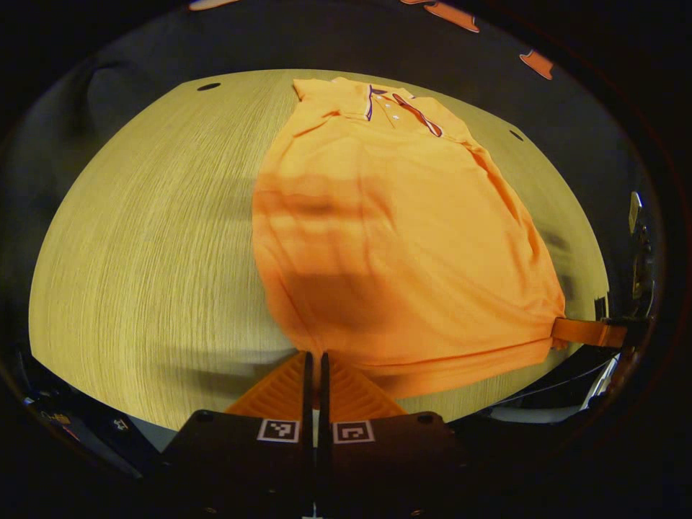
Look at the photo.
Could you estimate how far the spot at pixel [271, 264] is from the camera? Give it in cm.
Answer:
15.4 cm, roughly.
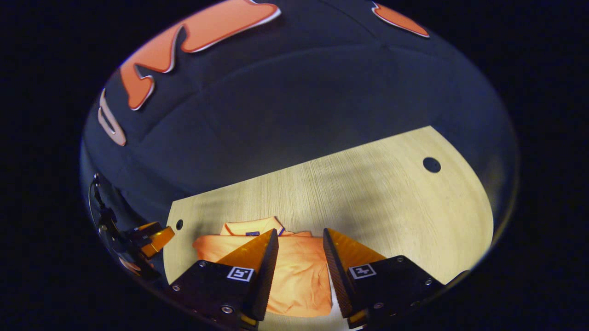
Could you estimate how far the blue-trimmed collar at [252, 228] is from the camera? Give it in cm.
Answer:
29.3 cm, roughly.
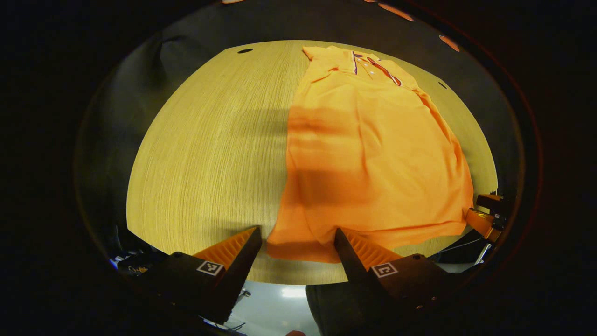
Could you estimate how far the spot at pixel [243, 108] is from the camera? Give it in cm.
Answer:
19.6 cm, roughly.
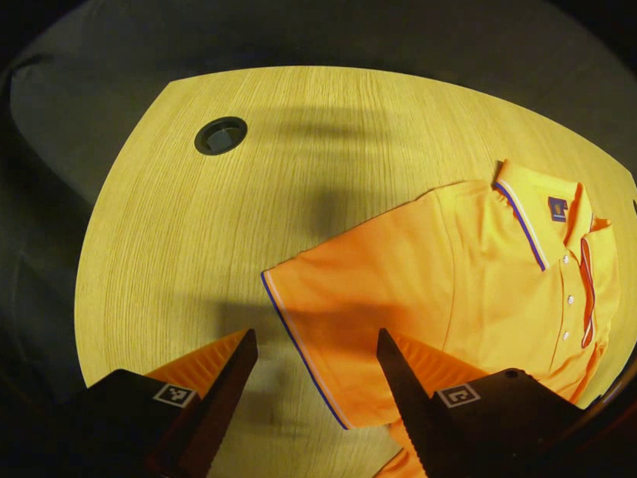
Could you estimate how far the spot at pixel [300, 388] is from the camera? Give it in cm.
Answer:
14.7 cm, roughly.
